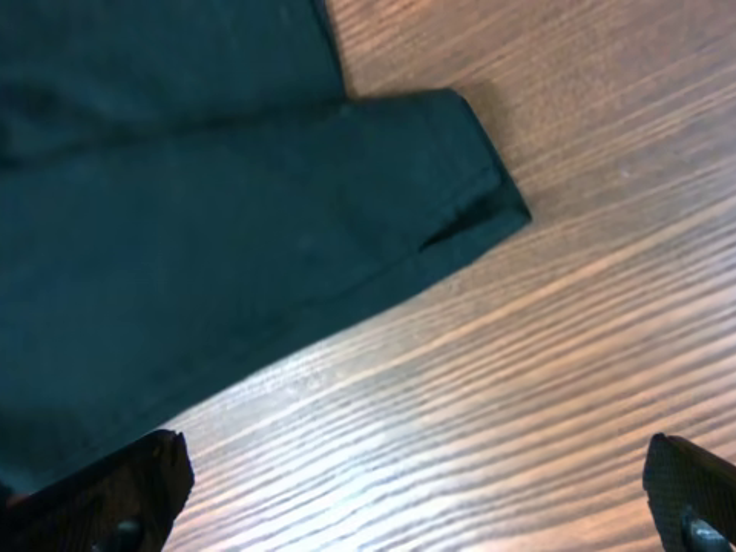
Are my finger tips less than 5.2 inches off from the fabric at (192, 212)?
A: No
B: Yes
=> A
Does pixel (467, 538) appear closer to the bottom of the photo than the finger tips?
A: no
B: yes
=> B
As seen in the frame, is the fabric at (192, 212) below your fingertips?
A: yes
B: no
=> B
